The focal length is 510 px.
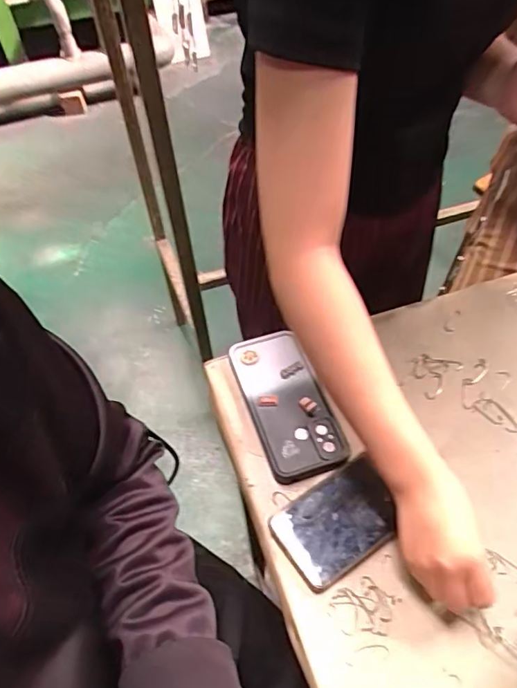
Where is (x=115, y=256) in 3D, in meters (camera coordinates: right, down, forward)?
(-0.467, -0.270, 1.780)

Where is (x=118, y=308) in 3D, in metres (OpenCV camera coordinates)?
(-0.432, -0.092, 1.664)

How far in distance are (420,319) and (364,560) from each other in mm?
296

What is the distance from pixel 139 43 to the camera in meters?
0.68

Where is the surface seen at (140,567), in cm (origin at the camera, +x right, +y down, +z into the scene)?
(-7.2, 14.2, 30.4)

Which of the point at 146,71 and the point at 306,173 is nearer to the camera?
the point at 306,173

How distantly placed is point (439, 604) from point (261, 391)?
260 millimetres

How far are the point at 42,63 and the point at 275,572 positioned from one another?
7.775ft

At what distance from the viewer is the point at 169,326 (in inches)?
63.36

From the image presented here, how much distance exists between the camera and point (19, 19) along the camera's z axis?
7.120 ft

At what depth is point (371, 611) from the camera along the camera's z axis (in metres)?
0.40

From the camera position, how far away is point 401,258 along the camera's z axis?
0.69 m

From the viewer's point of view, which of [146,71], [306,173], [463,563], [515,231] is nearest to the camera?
[463,563]

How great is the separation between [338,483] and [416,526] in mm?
96

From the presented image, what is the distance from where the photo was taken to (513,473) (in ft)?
1.53

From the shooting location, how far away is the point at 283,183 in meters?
0.42

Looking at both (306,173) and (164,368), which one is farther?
(164,368)

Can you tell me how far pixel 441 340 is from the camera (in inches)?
22.69

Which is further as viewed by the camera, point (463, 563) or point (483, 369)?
point (483, 369)

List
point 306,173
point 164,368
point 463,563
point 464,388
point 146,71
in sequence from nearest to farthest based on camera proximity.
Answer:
point 463,563 < point 306,173 < point 464,388 < point 146,71 < point 164,368

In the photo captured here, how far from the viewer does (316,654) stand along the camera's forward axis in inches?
15.06

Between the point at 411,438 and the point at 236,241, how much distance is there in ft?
1.15

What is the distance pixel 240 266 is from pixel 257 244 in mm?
69
